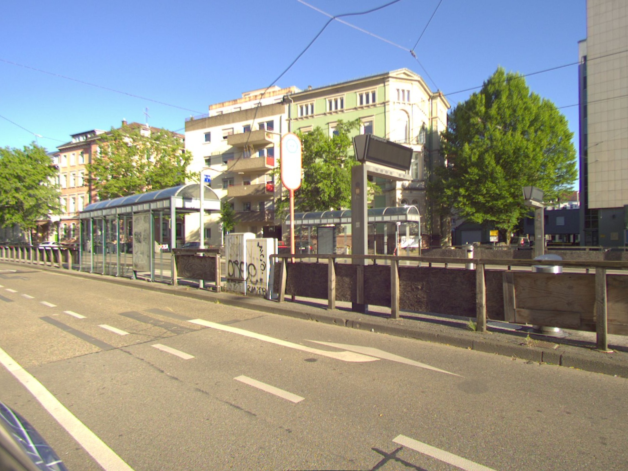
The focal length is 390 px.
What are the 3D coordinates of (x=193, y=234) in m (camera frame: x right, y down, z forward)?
(-14.34, -0.16, 47.62)

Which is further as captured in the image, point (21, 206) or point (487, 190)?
point (21, 206)

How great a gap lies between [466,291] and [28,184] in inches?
2533

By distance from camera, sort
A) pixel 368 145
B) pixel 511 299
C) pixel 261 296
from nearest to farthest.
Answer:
pixel 511 299, pixel 368 145, pixel 261 296

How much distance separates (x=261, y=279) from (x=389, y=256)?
136 inches

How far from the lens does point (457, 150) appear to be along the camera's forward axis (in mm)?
32294

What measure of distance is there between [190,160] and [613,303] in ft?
156

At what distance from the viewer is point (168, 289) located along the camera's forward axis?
1092 centimetres

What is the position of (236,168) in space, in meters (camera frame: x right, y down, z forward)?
(-8.23, -6.95, 42.38)

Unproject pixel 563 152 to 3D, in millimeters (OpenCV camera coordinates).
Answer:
(19710, -6402, 30055)

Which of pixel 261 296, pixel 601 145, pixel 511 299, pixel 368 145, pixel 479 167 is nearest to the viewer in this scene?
pixel 511 299

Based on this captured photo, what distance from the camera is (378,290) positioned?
6.70 meters

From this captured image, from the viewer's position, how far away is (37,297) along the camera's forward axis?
35.3ft

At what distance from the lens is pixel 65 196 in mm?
61967

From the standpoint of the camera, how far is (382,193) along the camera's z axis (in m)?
35.5

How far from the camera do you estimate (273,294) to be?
8.87 metres

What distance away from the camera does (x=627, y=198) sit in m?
30.8

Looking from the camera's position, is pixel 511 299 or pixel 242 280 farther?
pixel 242 280

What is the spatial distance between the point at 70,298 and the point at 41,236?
67300mm

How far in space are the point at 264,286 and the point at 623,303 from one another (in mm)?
6495

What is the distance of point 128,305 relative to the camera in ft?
29.7

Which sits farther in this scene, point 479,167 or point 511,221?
point 511,221

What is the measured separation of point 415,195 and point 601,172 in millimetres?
15654
